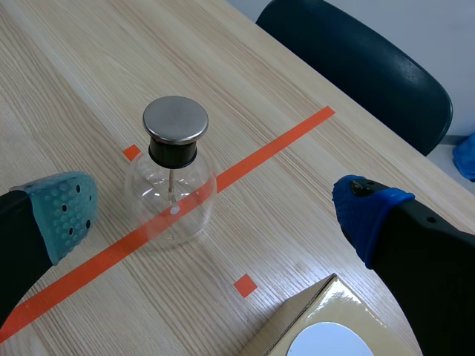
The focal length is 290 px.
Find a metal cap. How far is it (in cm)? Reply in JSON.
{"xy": [175, 120], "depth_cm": 22.0}
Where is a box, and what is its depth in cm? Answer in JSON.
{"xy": [329, 300], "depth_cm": 21.8}
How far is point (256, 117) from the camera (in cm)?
45.8
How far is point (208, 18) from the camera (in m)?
0.59
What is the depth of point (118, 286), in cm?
28.8
